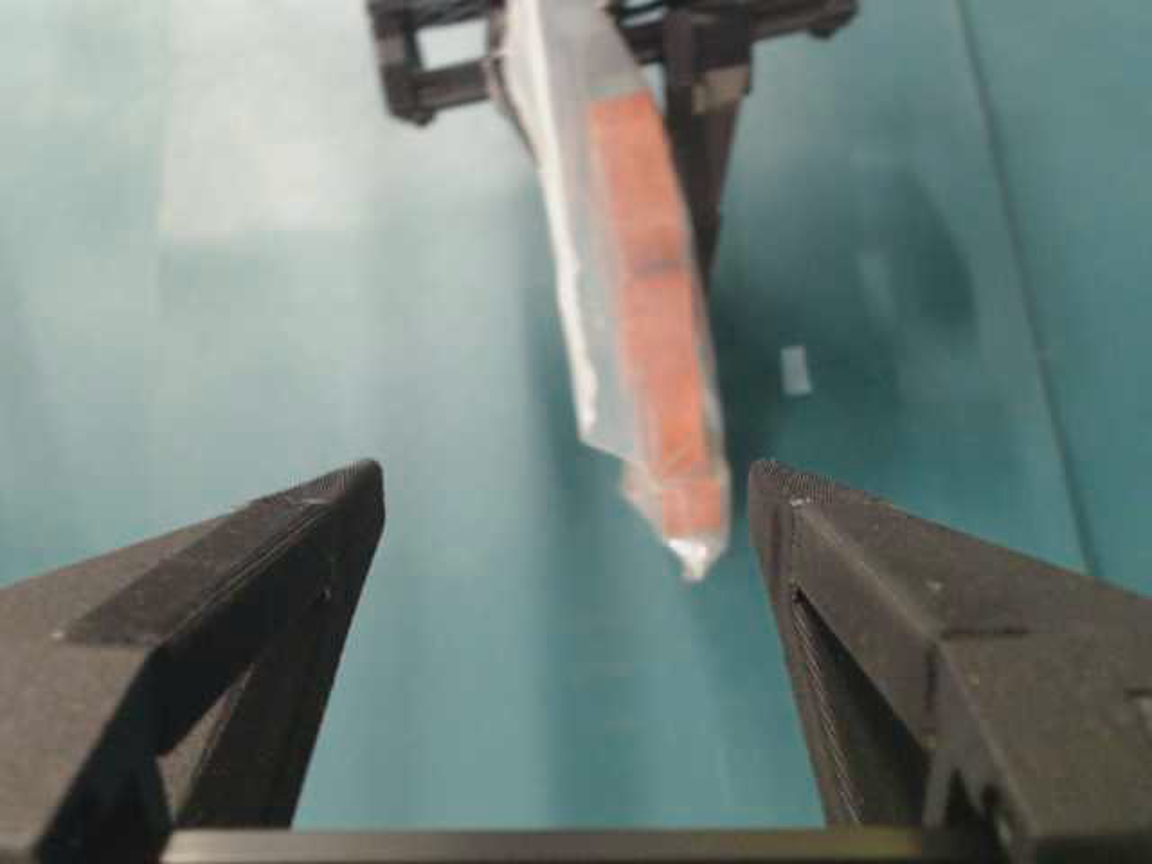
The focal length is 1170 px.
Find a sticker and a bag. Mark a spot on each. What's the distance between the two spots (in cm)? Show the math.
Sticker: at (796, 371), depth ≈ 42.6 cm
Bag: at (632, 272), depth ≈ 33.4 cm
Gap in the image plane ≈ 6.8 cm
Depth gap = 42.6 − 33.4 = 9.2 cm
Straight-line distance = √(gap in the image plane² + depth gap²) = √(6.8² + 9.2²) = 11.4 cm
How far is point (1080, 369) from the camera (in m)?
0.412
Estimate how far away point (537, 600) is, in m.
0.411
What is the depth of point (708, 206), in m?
0.367
